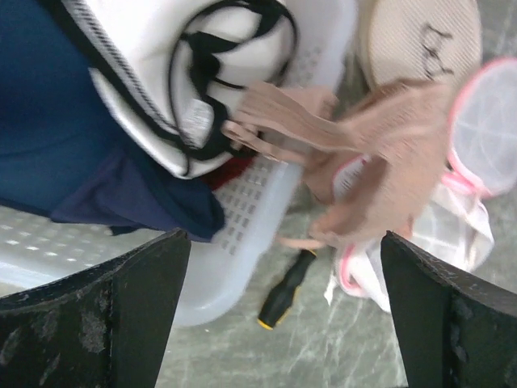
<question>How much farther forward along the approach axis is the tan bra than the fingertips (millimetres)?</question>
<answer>81 mm</answer>
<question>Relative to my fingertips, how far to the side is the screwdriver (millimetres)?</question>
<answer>13 mm to the left</answer>
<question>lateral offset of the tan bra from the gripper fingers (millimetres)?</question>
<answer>61 mm to the right</answer>
